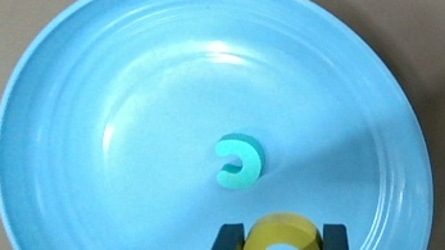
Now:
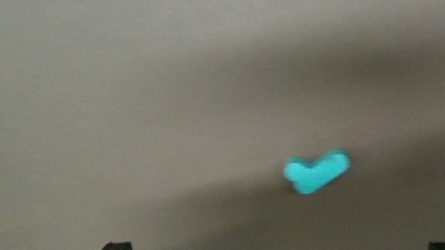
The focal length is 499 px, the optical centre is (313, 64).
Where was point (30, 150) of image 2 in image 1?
out of view
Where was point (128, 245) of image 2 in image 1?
on the gripper
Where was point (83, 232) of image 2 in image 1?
out of view
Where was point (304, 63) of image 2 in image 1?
out of view
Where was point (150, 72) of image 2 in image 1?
out of view
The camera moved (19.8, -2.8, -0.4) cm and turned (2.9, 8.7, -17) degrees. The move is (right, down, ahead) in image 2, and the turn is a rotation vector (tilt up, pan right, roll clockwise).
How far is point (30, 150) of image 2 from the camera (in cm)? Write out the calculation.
In image 1: out of view, so can't triangulate
Depth ~ 22.4 cm
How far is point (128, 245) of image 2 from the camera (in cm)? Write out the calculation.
In image 1: it moves with the camera, so can't triangulate
Depth ~ 14.8 cm
